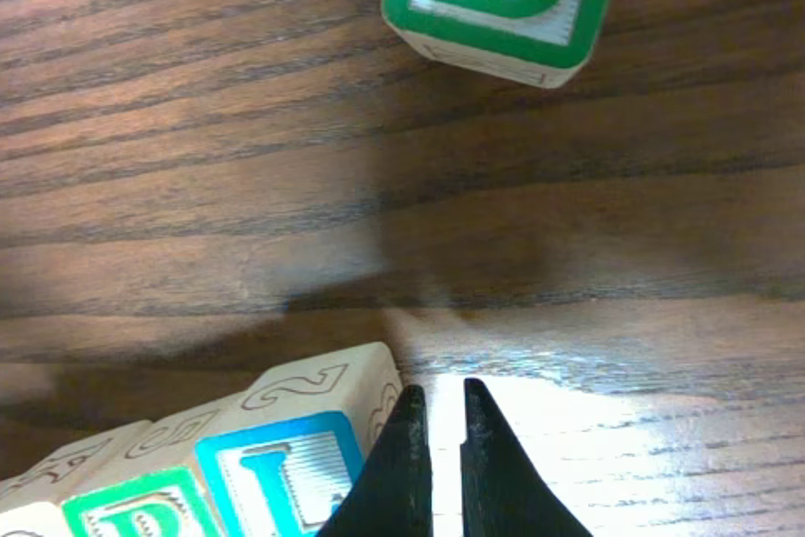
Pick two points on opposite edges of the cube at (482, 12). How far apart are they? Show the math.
True span ~ 3.0 cm
Opposite edges: (384, 12), (604, 12)
Apparent span = 604 - 384 = 220 px
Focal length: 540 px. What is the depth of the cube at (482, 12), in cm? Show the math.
Distance from the camera = focal length * true span / apparent span = 540 * 3.0 / 220 = 7.4 cm
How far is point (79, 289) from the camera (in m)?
0.126
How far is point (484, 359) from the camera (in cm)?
11.5
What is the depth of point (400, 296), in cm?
11.5
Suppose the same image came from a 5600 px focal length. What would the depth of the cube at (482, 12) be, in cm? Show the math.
Distance from the camera = focal length * true span / apparent span = 5600 * 3.0 / 220 = 76.4 cm
